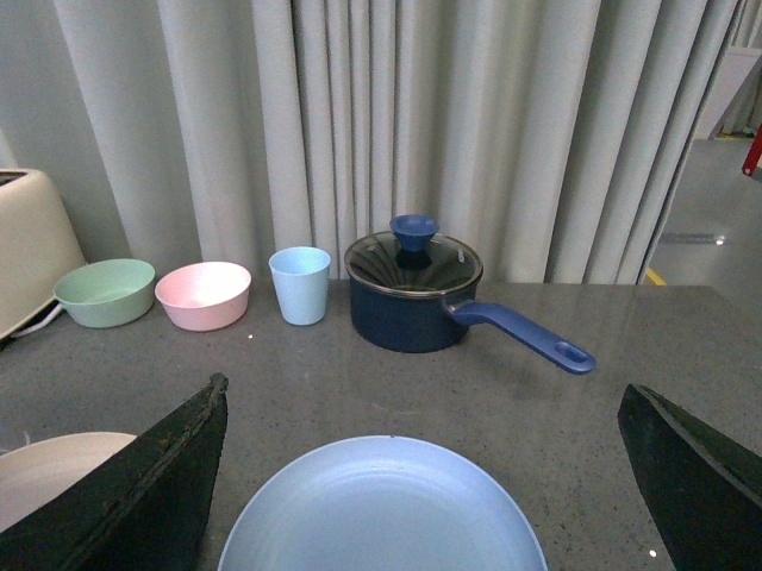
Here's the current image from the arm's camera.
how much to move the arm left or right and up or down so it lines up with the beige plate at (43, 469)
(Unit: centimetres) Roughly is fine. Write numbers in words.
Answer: left by twenty-nine centimetres, then down by twenty-five centimetres
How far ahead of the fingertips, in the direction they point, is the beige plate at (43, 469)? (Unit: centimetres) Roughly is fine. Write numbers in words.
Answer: nineteen centimetres
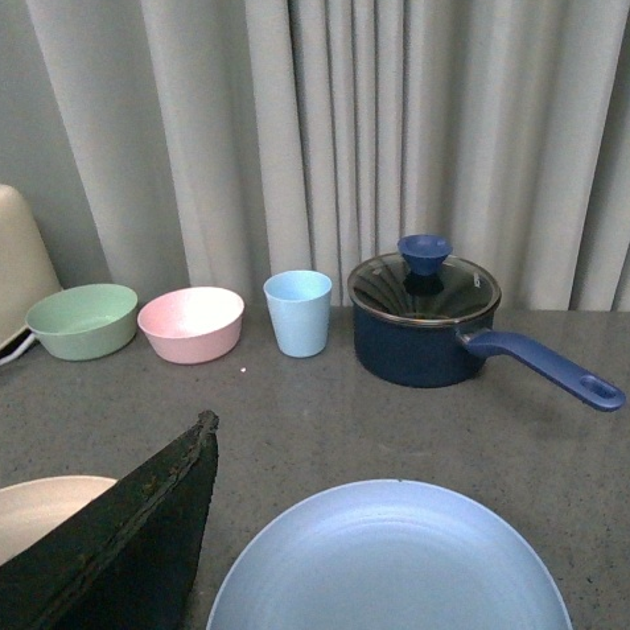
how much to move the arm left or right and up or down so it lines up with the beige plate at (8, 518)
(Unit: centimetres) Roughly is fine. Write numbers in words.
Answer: left by twenty-nine centimetres, then down by twenty-five centimetres
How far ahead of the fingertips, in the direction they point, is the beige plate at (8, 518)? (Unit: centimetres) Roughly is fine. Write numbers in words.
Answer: eighteen centimetres
